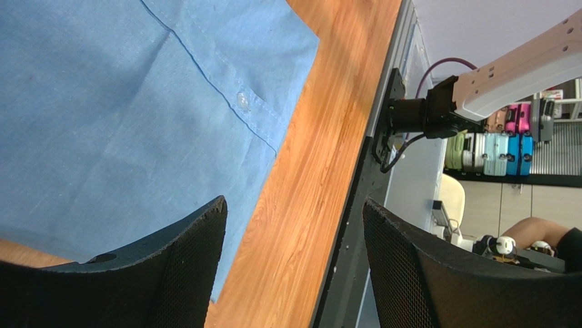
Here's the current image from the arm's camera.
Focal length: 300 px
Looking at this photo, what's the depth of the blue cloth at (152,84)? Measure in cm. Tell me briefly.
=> The depth is 15.9 centimeters.
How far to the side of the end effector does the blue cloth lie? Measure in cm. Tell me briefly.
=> 7.7 centimeters left, roughly.
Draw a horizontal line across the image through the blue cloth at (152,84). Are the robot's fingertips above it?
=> No.
